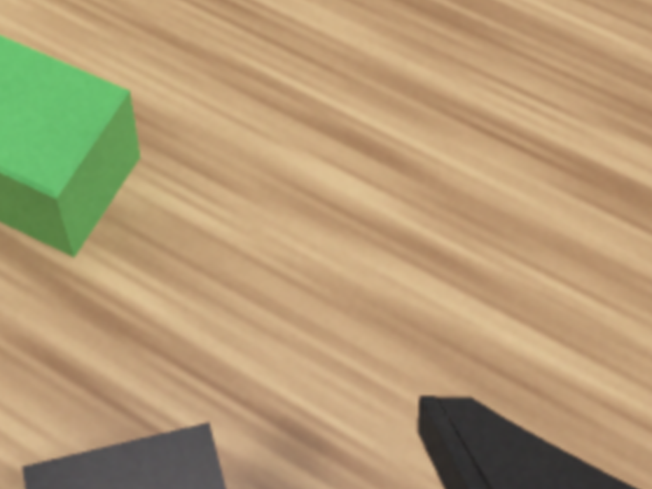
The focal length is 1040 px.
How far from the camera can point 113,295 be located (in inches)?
7.78

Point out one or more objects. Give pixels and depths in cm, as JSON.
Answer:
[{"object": "block", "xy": [31, 141], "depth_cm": 18.4}]

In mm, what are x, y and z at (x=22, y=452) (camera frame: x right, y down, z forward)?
(-55, 38, 182)

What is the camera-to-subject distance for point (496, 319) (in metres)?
0.202

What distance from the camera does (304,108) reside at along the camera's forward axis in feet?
0.726

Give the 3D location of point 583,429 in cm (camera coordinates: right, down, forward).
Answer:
(4.5, 3.3, 19.3)

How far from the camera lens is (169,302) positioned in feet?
0.649

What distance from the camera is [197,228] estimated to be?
0.206 m

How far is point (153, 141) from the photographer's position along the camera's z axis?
0.705 ft

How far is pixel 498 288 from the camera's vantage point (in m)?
0.205

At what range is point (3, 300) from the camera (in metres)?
0.195
